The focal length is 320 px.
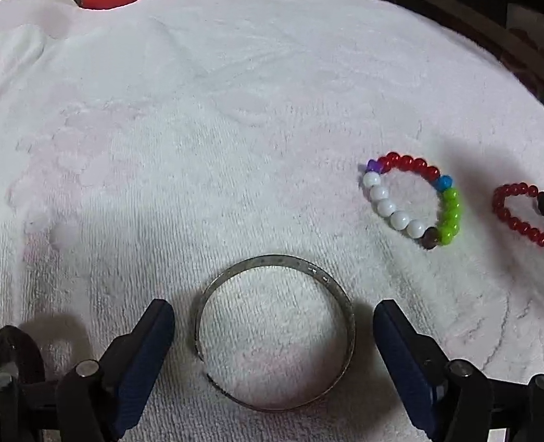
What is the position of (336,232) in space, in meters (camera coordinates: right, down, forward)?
(0.030, 0.006, 0.147)

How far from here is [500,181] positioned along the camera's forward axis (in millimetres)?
193

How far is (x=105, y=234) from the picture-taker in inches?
5.37

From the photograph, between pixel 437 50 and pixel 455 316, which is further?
pixel 437 50

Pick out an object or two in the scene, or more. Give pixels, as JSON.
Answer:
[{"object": "multicoloured bead bracelet", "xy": [415, 202]}, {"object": "silver bangle", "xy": [274, 334]}]

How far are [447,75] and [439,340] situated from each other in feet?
0.984

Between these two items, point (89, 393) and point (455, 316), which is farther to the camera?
point (455, 316)

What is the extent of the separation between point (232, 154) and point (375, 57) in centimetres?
21.2

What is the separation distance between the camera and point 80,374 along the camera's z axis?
0.066 meters

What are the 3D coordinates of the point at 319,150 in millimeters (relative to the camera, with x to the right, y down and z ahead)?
(27, -40, 179)

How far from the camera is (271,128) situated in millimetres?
185

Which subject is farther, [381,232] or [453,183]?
[453,183]

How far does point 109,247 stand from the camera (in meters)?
0.133

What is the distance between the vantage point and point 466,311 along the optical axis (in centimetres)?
12.8

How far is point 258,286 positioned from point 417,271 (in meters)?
0.075

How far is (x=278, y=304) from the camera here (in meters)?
0.126

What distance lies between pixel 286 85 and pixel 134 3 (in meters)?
0.377

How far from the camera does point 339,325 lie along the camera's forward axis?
12.2 cm
